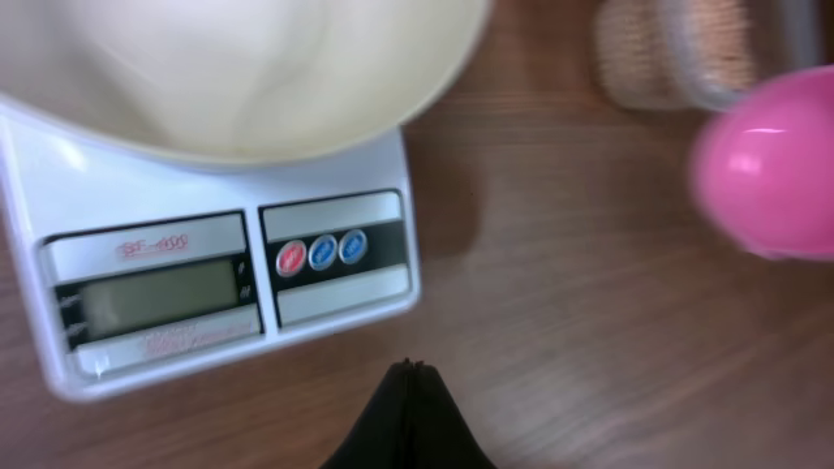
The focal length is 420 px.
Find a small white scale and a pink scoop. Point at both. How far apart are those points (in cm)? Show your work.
Small white scale: pixel (192, 267), depth ≈ 16.6 cm
Pink scoop: pixel (762, 170), depth ≈ 18.1 cm
Offset in the image plane ≈ 24.2 cm
Depth offset = 18.1 − 16.6 = 1.5 cm
Total distance = √(offset in the image plane² + depth offset²) = √(24.2² + 1.5²) = 24.2 cm
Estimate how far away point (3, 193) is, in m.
0.155
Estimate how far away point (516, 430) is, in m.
0.264
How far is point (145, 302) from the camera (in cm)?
16.0
